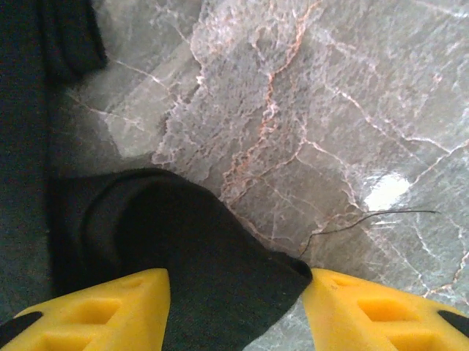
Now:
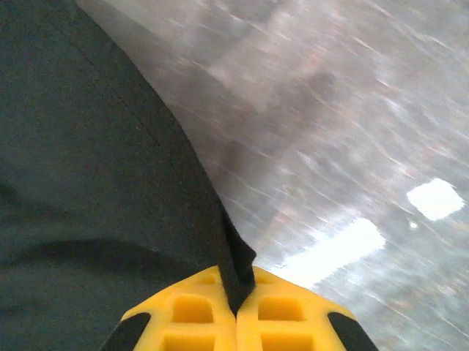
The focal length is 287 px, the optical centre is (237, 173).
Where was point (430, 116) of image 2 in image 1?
[428, 248]
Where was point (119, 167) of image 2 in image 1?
out of view
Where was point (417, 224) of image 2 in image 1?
out of view
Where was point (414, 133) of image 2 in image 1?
[405, 271]
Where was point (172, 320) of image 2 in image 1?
on the gripper
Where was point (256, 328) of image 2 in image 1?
on the gripper
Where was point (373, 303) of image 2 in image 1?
out of view
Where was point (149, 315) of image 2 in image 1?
on the gripper
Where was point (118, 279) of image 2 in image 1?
out of view
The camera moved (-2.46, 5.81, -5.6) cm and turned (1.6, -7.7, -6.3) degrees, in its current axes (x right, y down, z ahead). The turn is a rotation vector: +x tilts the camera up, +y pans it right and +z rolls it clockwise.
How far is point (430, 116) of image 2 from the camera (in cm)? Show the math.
Match in image 1: (428, 248)
Lens distortion: small
With the camera's turn undone = (428, 248) rotated by (-1.6, 7.7, 6.3) degrees = (480, 290)
Disparity in y = 290 − 116 = 174 px
Pixels from centre = 290 − 173 = 117 px
Depth = (focal length × move down − pixels from centre × move ahead) ÷ disparity = (287 × 5.81 − 117 × (-5.6)) ÷ 174 = (1667.47 − (-655.2)) ÷ 174 = 2322.67 ÷ 174 = 13.3 cm
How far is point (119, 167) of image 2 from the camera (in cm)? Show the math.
Match in image 1: out of view, so can't triangulate
Estimated depth ≈ 15.0 cm
